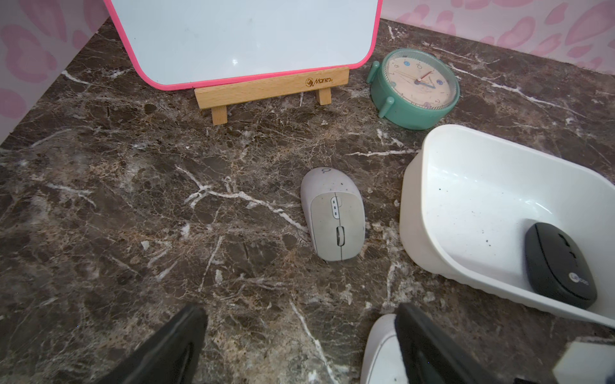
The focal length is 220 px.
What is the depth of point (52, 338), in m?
0.184
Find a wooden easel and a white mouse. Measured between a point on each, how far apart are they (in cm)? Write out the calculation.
Wooden easel: at (218, 96), depth ≈ 24.9 cm
White mouse: at (332, 202), depth ≈ 22.5 cm
Difference across the image ≈ 17.0 cm
Depth difference = 24.9 - 22.5 = 2.4 cm
Distance = √(difference across the image² + depth difference²) = √(17.0² + 2.4²) = 17.2 cm
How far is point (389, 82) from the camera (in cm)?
31.0
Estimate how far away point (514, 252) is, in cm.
26.5
